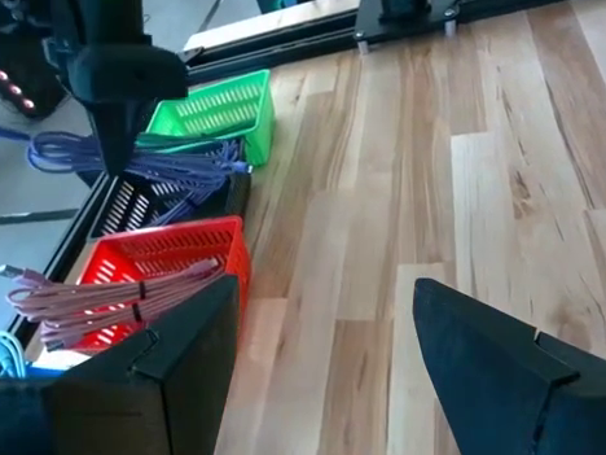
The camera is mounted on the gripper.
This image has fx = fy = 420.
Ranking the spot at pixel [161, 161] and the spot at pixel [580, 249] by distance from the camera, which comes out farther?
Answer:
spot at pixel [161, 161]
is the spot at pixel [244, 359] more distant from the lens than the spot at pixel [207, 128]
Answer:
No
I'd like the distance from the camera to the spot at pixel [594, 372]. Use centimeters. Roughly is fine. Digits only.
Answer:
6
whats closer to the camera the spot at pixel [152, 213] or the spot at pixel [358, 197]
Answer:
spot at pixel [358, 197]
